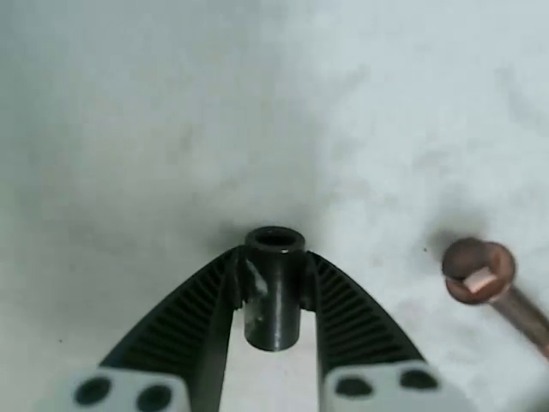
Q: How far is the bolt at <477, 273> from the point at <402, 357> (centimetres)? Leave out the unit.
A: 3.7
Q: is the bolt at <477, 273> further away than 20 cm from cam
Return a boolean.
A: false
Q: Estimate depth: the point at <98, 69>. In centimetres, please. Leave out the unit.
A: 10.1
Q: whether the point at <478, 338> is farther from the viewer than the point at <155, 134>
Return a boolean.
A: true
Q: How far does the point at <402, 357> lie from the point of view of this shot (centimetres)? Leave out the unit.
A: 8.6
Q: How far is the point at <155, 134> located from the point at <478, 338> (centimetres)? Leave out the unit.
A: 12.4
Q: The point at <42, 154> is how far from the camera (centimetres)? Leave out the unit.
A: 11.3
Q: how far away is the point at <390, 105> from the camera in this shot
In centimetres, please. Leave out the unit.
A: 10.1
